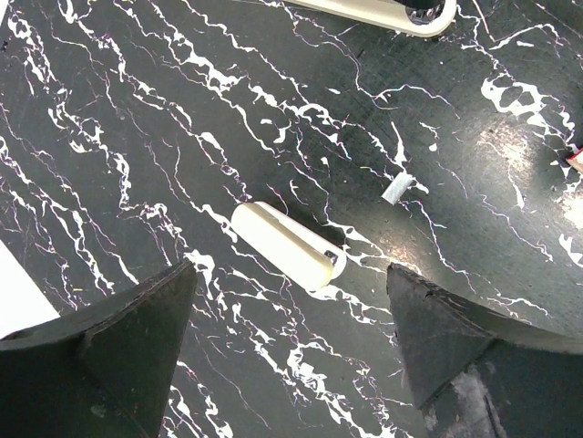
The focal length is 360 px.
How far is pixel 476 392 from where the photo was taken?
0.248 ft

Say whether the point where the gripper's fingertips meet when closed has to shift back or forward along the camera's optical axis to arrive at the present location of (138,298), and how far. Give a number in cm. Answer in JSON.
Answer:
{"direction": "back", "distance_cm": 5.1}

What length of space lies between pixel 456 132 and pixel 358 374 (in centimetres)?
23.1

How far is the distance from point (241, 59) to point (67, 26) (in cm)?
24.0

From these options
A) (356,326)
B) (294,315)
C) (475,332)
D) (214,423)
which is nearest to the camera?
(475,332)

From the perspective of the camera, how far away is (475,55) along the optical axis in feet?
0.859

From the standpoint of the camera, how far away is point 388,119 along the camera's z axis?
11.49 inches

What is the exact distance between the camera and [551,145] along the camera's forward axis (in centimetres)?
25.3

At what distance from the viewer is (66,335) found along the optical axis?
0.071 m

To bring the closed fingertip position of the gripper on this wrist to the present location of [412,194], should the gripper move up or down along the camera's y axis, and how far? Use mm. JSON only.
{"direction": "up", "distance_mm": 42}

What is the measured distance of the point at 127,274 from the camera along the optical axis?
430 mm

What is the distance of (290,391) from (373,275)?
0.157 meters

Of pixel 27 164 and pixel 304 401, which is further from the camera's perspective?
pixel 27 164

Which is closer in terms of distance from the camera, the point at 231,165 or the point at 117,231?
the point at 231,165

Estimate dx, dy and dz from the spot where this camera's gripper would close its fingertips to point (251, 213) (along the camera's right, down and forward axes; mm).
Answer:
(-33, -27, 159)

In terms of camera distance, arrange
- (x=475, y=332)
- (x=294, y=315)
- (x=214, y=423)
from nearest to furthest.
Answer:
(x=475, y=332) < (x=294, y=315) < (x=214, y=423)

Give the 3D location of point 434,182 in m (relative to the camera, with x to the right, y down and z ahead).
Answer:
(0.115, -0.032, 0.286)

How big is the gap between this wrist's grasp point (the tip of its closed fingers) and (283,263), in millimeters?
140

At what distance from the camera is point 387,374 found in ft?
1.062

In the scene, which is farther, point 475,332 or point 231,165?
point 231,165

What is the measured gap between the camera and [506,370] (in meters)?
0.066

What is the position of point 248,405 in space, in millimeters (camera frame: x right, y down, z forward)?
(-49, 202, 389)

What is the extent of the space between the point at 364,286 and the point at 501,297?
10.9 cm

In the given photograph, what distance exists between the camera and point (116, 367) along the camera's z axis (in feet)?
0.274

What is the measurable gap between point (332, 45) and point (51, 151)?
0.378 meters

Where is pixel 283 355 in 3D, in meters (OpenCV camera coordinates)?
(-0.009, 0.136, 0.363)

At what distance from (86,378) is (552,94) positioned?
0.311 metres
